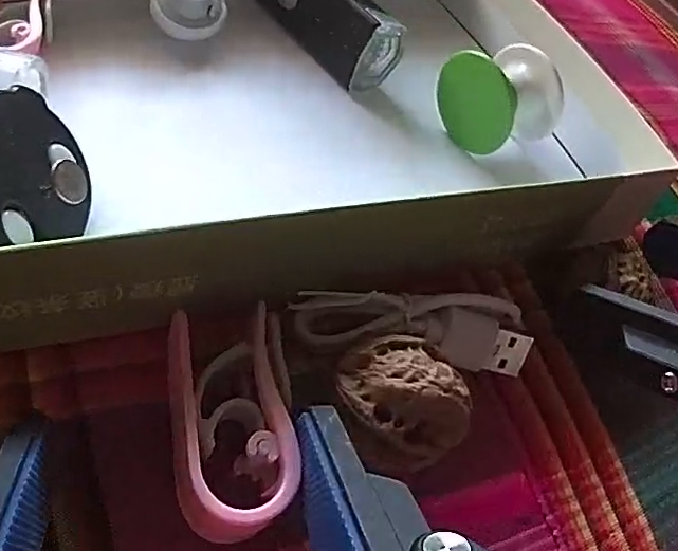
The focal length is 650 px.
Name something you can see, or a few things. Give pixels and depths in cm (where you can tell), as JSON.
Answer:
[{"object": "USB cable", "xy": [450, 328]}, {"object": "green box", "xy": [170, 297], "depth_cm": 12.9}, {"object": "black torch", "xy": [323, 21], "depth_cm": 20.9}, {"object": "white knob", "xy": [190, 5], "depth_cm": 19.4}, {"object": "pink clip", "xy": [227, 471], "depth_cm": 12.5}, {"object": "walnut", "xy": [402, 402], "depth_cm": 12.2}]

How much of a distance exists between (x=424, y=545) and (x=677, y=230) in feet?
0.500

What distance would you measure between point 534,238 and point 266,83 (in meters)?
0.097

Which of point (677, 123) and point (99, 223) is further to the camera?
point (677, 123)

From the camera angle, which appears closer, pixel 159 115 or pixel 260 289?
pixel 260 289

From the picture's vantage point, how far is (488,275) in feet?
0.598

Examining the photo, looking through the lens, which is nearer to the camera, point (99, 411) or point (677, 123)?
point (99, 411)

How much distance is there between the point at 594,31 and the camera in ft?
1.077

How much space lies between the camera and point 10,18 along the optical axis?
0.176m

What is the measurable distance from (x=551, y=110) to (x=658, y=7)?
302 millimetres

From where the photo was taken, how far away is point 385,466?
5.02 inches

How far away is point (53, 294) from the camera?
11.3 centimetres

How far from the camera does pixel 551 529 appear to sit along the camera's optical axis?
14.3 centimetres

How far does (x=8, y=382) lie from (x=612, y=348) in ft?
0.471

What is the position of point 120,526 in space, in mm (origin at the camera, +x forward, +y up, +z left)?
(114, -49, 40)

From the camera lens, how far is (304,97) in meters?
0.205

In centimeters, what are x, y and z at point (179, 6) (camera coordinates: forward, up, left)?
(19.5, 8.8, 4.9)

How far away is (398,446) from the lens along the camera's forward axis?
0.122 metres
